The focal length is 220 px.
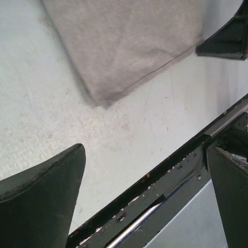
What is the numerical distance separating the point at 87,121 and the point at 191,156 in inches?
10.40

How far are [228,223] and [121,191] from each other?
272 mm

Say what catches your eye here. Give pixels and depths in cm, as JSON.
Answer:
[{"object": "napkin", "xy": [129, 42], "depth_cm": 30.8}]

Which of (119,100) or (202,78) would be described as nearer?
(119,100)

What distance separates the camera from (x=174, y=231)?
490 mm

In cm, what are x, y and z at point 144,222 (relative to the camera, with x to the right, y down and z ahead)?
(3.9, 18.6, 41.5)

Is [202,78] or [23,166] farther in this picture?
[202,78]

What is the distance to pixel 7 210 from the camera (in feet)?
0.24

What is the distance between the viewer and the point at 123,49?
1.004 ft

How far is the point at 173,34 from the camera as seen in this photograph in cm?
35.3

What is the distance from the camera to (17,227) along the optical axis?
78 mm

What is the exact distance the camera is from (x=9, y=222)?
7.4cm

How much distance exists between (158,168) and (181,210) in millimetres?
145

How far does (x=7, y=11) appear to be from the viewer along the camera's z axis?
0.728 ft

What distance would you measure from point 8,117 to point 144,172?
0.23 m

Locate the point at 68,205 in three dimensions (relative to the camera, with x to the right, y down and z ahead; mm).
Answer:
(-30, 44, 124)

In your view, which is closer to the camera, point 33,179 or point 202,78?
point 33,179

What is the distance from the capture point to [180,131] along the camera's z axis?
1.398 ft
